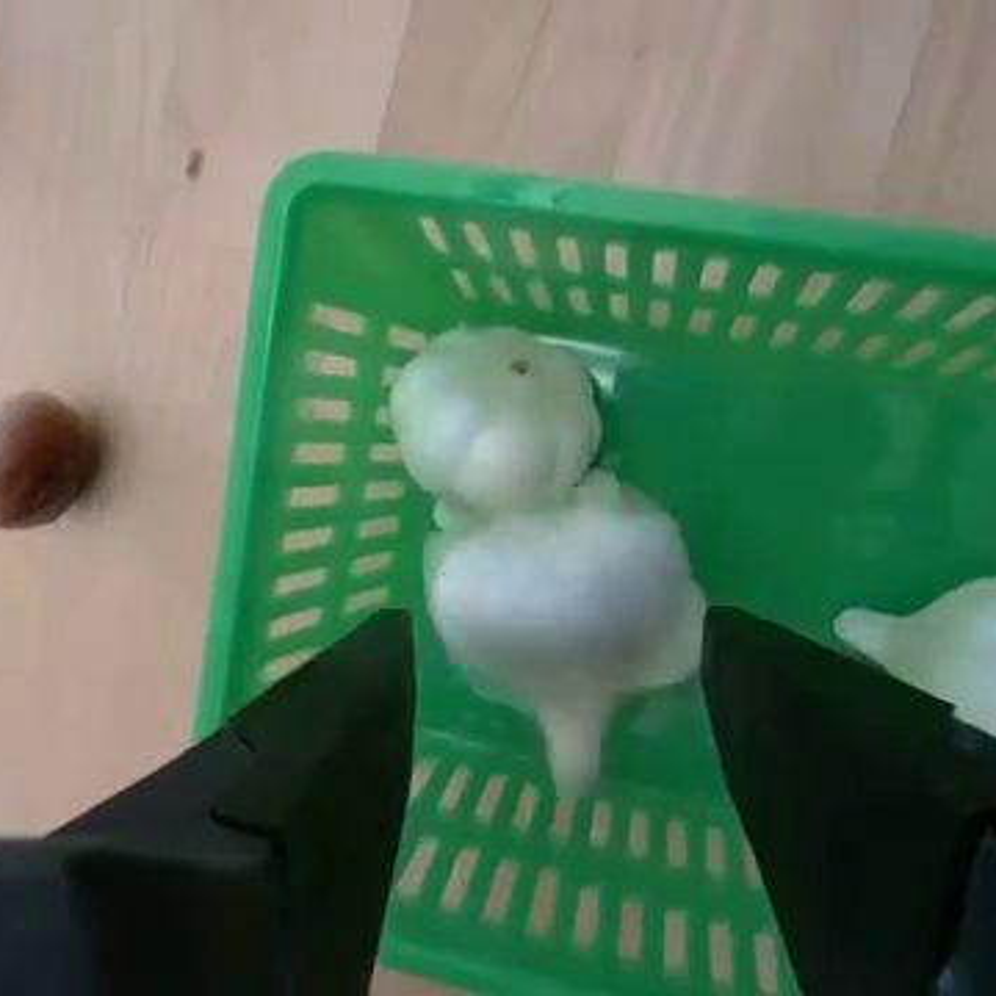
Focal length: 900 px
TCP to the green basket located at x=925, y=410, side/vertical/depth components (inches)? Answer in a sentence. Using the gripper's own axes, the move from the fingertips to the green basket located at x=925, y=410 is 2.8in to the right, 0.7in up and 2.3in forward.
